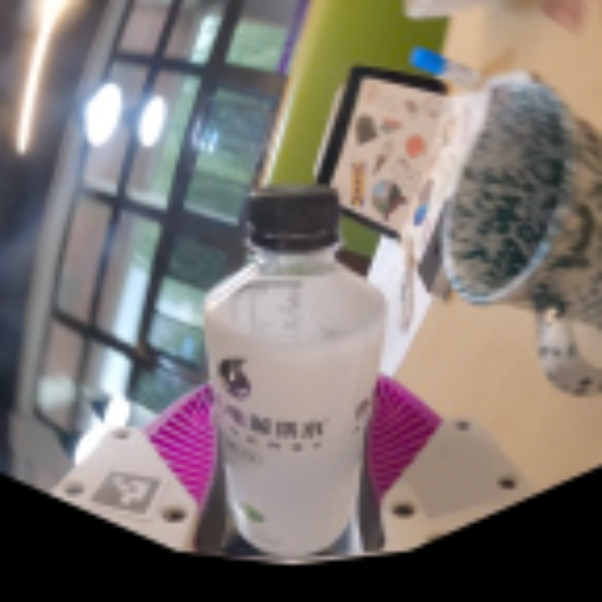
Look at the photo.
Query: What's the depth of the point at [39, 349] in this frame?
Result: 314.0cm
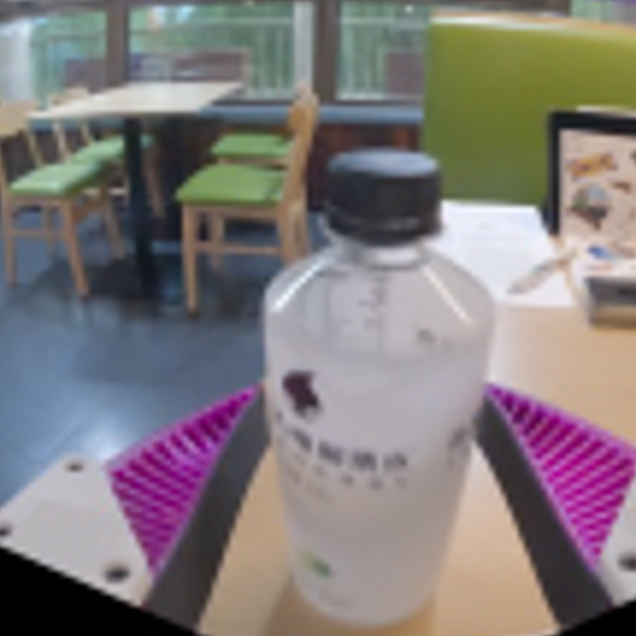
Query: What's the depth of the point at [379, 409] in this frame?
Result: 11.6cm
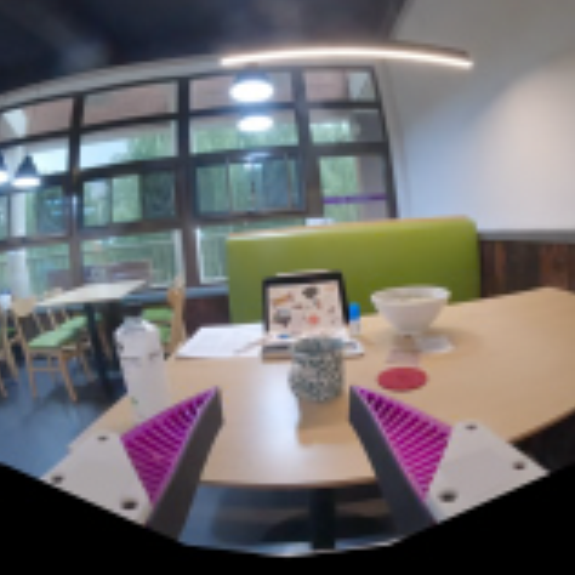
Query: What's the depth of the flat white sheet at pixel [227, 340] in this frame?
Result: 86.4cm
